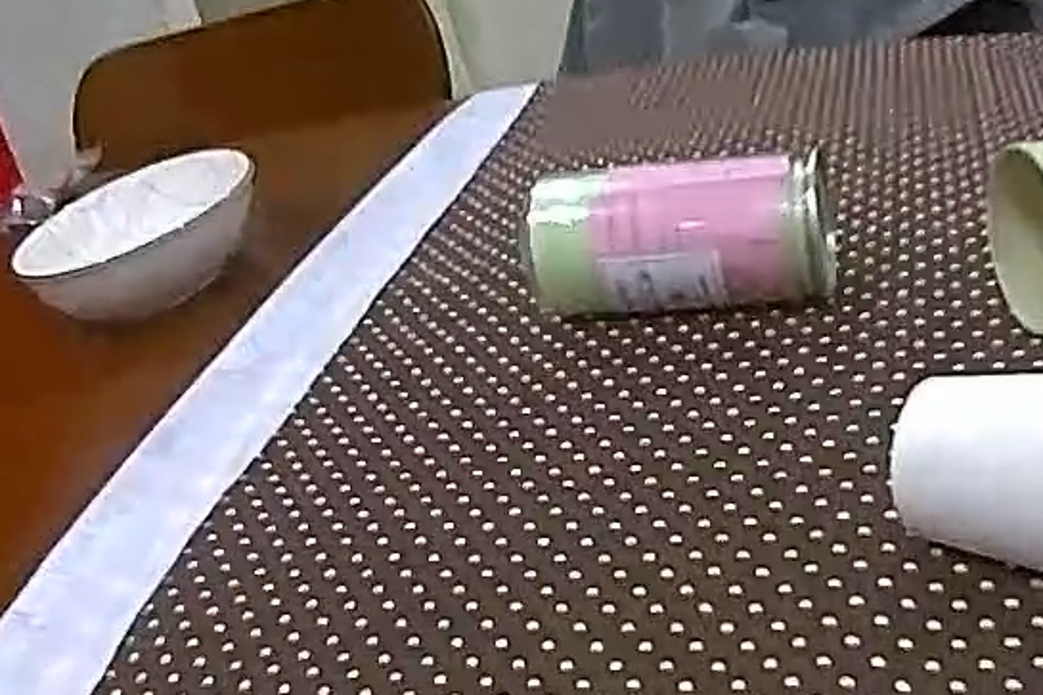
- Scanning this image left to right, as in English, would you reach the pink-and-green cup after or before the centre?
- After.
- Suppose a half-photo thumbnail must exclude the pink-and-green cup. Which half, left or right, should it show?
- Left.
